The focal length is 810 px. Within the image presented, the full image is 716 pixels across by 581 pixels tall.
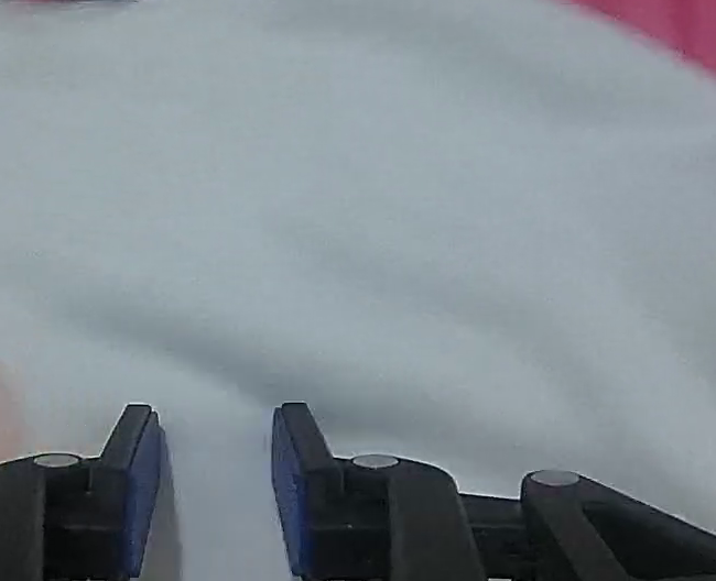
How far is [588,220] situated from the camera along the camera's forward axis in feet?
0.52

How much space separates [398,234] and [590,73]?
2.51 inches

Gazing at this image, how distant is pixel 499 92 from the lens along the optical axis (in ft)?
0.58

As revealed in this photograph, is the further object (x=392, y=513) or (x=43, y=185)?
(x=43, y=185)

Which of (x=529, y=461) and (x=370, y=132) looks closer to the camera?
(x=529, y=461)

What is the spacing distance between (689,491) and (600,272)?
4.5cm

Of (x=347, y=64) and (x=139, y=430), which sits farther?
(x=347, y=64)

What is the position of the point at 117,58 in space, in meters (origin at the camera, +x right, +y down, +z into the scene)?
(-0.057, -0.056, 0.185)

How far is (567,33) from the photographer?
7.29 inches

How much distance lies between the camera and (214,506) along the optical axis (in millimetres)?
123

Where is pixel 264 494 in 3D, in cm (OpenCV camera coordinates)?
(-1.4, 3.2, 12.4)

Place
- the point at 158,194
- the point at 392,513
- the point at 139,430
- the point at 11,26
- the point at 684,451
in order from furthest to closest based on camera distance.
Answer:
the point at 11,26 → the point at 158,194 → the point at 684,451 → the point at 139,430 → the point at 392,513

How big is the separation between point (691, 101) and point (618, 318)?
0.06m

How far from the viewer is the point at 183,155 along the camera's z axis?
0.554ft

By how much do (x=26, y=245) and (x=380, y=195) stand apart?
2.87 inches

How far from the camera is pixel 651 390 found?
141 mm

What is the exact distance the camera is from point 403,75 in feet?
0.58

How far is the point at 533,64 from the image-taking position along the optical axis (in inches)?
7.08

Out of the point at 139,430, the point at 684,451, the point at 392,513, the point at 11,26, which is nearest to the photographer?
the point at 392,513

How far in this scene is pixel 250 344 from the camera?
14.6cm

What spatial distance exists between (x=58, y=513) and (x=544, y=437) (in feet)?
0.27

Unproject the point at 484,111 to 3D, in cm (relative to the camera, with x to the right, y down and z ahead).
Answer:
(2.8, -3.8, 17.3)
